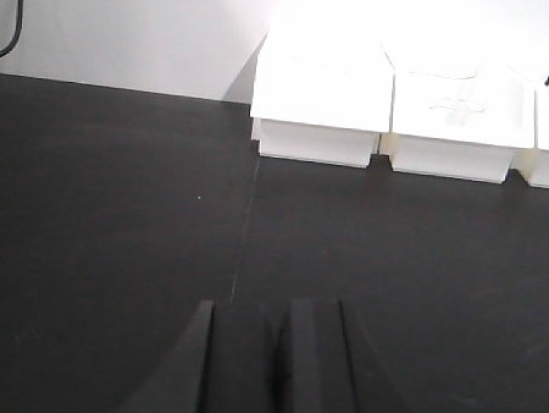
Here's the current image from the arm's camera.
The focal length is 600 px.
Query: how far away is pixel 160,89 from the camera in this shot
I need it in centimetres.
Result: 88.7
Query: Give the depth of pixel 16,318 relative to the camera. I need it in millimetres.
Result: 394
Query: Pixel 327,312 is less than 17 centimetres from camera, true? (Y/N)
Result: Y.
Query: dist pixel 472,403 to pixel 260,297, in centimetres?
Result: 15.9
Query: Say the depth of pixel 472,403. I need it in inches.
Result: 14.5
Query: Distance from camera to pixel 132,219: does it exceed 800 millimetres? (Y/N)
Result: N.
